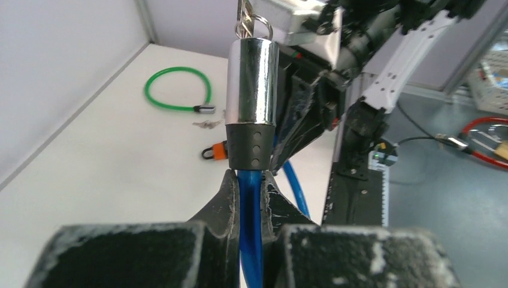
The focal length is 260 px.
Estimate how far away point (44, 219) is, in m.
0.538
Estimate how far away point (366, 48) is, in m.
0.250
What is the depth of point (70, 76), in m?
0.702
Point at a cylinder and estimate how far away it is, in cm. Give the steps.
Position in the image: (251, 98)
Endpoints: (248, 170), (254, 37)
Apparent size = √((254 - 248)² + (170 - 37)²) = 133 px
Real size ≈ 5.8 cm
Depth = focal length · real size / apparent size = 260 · 5.8 / 133 = 11.3 cm
